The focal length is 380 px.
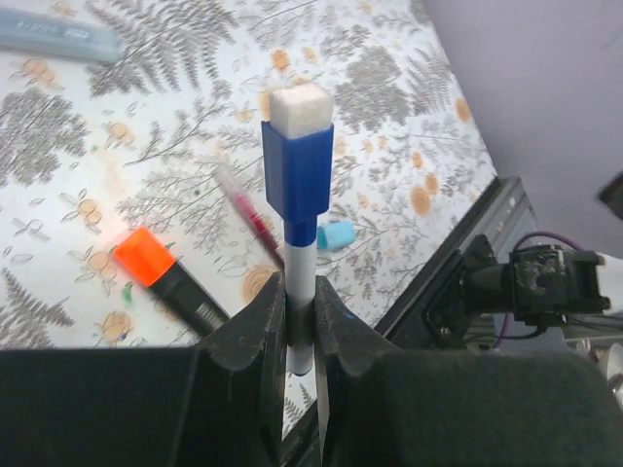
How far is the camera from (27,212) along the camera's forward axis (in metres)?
0.228

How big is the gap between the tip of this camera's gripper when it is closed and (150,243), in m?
0.147

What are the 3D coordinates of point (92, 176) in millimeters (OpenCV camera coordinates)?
(-141, -41, 254)

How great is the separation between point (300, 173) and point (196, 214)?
0.742 feet

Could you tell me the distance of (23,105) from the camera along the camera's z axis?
0.237 m

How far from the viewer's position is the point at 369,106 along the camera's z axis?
452 millimetres

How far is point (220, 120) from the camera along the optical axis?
1.059ft

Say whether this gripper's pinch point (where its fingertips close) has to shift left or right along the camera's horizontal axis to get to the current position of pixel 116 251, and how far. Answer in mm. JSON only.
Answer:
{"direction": "left", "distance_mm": 120}

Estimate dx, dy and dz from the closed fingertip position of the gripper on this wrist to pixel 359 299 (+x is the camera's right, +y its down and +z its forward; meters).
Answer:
(0.058, 0.045, 0.239)

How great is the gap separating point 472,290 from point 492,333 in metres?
0.103

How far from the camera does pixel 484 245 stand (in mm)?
557

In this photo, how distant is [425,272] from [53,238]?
386 millimetres

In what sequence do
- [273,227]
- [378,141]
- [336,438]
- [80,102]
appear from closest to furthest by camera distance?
[336,438] < [80,102] < [273,227] < [378,141]

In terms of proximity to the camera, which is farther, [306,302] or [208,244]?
[208,244]

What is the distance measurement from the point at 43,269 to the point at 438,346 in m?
0.406

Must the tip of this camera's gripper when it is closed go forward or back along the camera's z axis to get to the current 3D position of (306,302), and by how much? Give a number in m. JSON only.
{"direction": "back", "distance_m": 0.037}

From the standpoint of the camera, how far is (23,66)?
0.240 m

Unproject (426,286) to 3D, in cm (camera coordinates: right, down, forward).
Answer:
(14.9, 6.0, 46.3)

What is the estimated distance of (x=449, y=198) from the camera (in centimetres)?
52.8

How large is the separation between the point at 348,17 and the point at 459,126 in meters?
0.245

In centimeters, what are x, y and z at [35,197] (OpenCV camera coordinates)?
(-16.5, -2.4, 23.2)

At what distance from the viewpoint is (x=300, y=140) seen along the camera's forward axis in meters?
0.079

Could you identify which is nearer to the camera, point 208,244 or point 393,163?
point 208,244

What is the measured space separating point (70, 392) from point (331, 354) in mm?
49

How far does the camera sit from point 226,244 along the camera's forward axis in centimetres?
30.7

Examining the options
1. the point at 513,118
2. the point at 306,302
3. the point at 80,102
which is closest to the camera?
the point at 306,302

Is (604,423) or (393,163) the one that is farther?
(393,163)
